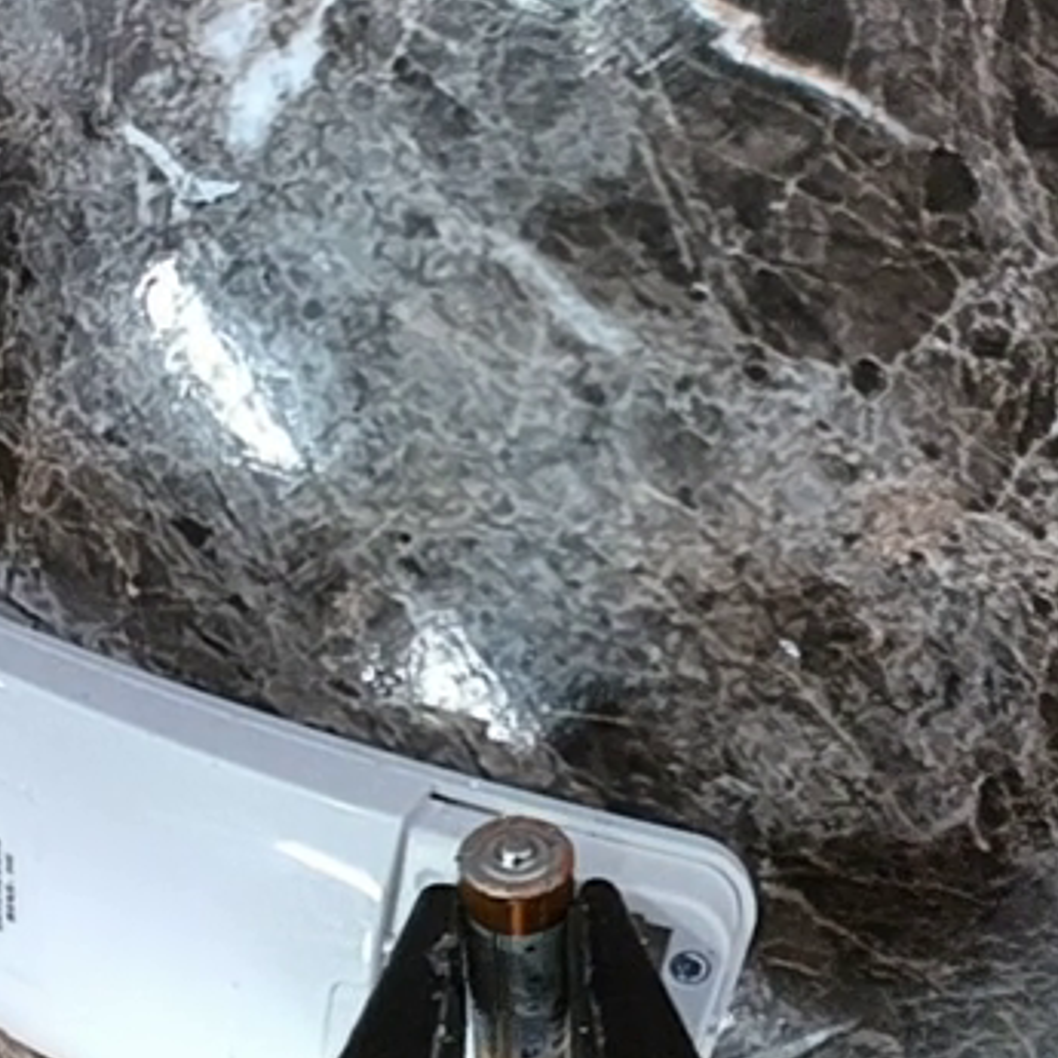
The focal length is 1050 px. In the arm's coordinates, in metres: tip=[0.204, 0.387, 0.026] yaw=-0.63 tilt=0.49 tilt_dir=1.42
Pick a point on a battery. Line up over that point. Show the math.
Battery: at (519, 863)
Where the gripper would land: (550, 860)
Offset right in the image ≈ 0.003 m
Offset up in the image ≈ 0.012 m
Image right, in the arm's axes = (cos(yaw), sin(yaw)) = (cos(-0.63), sin(-0.63)) = (0.808, -0.589)
Image up, in the arm's axes = (-sin(yaw), cos(yaw)) = (0.589, 0.808)
Move = offset right × image right + offset up × image up = 0.003 × (0.808, -0.589) + 0.012 × (0.589, 0.808) = (0.009, 0.008) m
Goal = tip + move = (0.204, 0.387) + (0.009, 0.008) = (0.213, 0.395) m
Distance to move = √(0.009² + 0.008²) = 0.012 m
Already lined up (within 0.02 m)? 0.012 < 0.02, so yes
